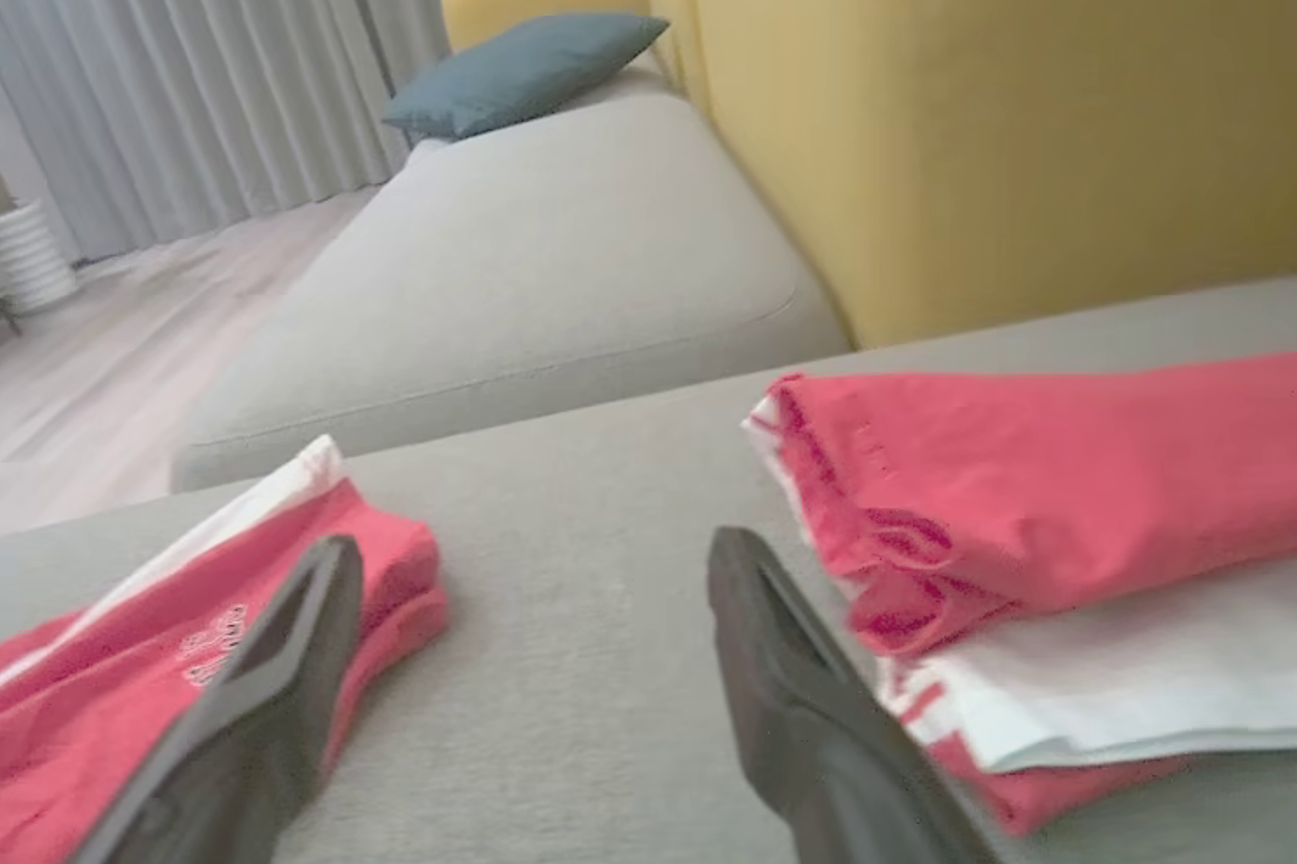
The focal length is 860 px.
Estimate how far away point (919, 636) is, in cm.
22.2
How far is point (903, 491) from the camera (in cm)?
24.8
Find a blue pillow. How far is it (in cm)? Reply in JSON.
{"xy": [510, 77], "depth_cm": 159.8}
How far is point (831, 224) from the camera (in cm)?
64.2
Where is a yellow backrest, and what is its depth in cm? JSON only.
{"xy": [1060, 16], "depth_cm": 43.9}
